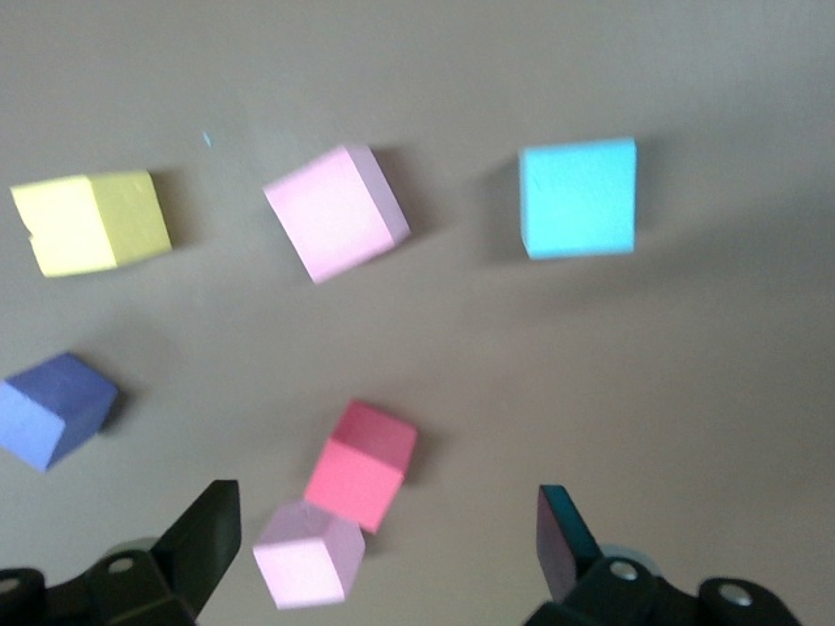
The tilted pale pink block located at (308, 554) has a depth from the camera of 395 millimetres.
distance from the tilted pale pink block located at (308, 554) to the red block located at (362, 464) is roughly 99 millimetres
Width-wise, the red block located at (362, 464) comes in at 60 millimetres.
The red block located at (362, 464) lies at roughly 360 millimetres from the camera.
